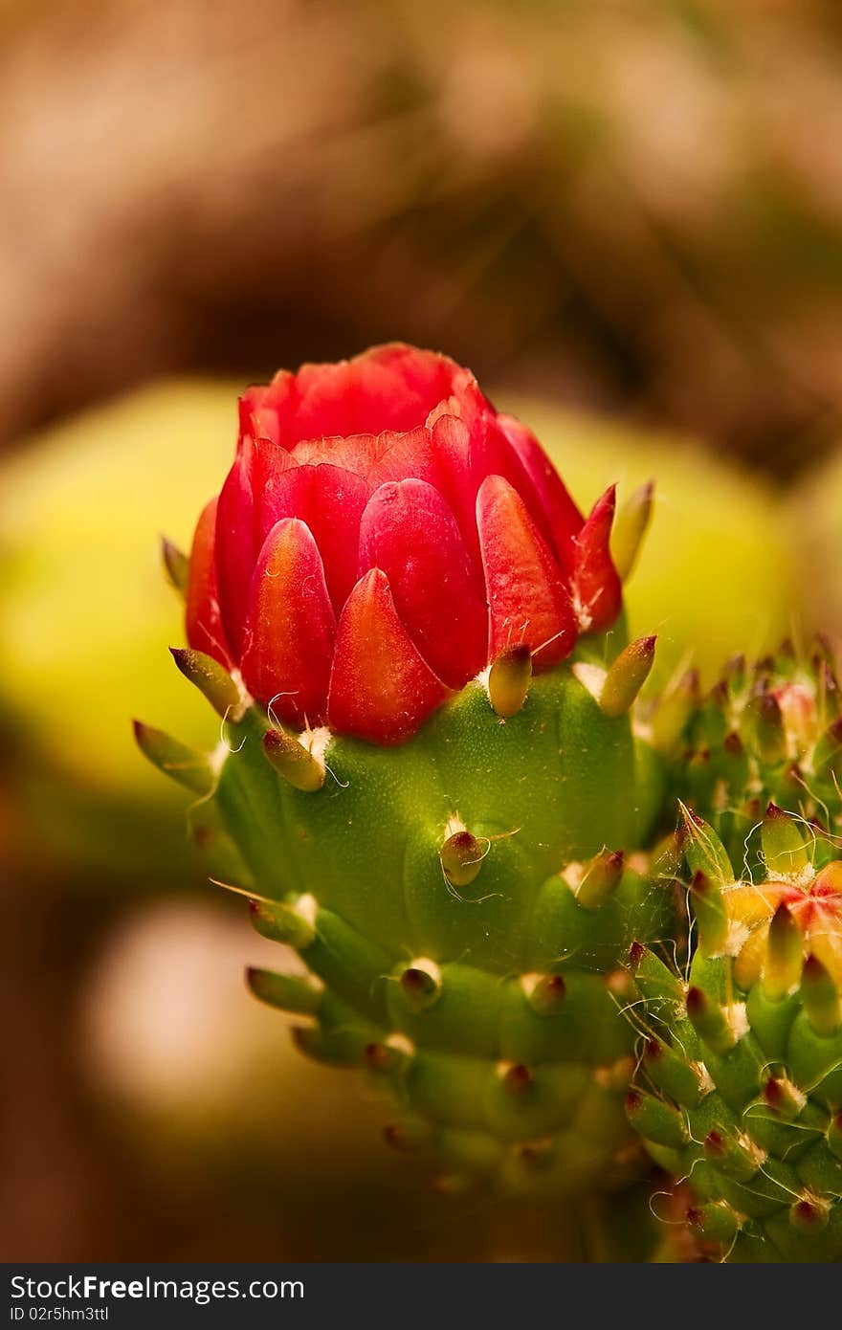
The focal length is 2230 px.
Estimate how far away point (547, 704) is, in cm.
13.0
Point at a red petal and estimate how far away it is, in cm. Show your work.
Pixel: (237, 543)
Edges: (234, 652), (242, 439)
Span in pixels = √((242 − 234)² + (652 − 439)²) = 213 px
True span ≈ 1.2 cm
Distance from the camera = focal length × true span ÷ span in pixels = 2230 × 1.2 ÷ 213 = 12.6 cm
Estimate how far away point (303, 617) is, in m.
0.127
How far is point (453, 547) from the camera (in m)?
0.127
